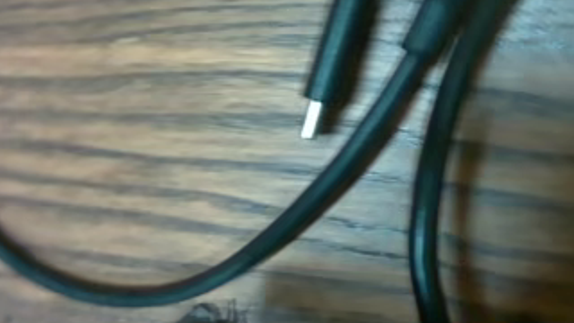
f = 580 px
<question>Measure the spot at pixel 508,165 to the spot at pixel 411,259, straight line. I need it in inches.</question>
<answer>approx. 1.0 inches</answer>
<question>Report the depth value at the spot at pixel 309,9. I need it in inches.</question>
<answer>approx. 4.4 inches</answer>
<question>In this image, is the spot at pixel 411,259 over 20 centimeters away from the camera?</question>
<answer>no</answer>
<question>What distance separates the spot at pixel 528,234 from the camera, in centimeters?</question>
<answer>approx. 9.9 centimeters</answer>
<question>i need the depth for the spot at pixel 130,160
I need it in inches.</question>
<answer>approx. 5.0 inches</answer>
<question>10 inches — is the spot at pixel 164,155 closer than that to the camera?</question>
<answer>yes</answer>
